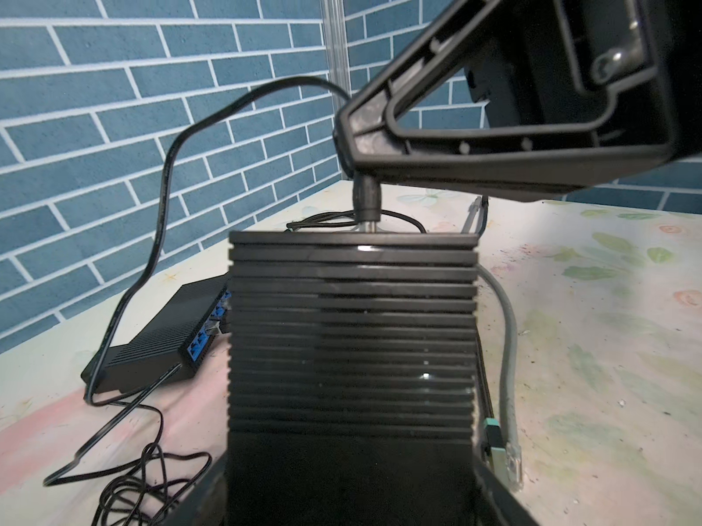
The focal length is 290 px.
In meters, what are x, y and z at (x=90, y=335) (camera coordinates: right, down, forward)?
(-0.319, 0.083, 0.347)

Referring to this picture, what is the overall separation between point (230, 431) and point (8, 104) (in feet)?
1.618

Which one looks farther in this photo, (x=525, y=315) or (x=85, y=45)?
(x=85, y=45)

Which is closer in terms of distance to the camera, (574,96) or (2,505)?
(574,96)

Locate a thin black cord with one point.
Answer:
[165, 182]

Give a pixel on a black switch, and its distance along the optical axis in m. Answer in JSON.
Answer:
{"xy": [352, 341], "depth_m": 0.075}

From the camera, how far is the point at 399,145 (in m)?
0.085

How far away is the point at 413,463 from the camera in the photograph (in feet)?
0.238

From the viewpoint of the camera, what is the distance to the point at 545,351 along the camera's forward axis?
24.8cm

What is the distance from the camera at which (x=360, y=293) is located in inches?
3.01

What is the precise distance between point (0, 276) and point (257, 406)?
19.55 inches

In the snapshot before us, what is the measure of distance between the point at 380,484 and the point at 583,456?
0.185 meters

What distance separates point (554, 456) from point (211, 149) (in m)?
0.588

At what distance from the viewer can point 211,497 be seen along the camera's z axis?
2.65 inches

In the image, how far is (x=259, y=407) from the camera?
0.244 feet

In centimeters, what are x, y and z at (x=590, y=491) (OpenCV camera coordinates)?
(13.9, 12.3, 16.4)

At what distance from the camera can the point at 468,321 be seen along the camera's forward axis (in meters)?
0.076

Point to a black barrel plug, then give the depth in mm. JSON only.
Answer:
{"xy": [367, 197], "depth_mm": 87}

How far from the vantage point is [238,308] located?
0.252 ft

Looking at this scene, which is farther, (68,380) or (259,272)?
(68,380)
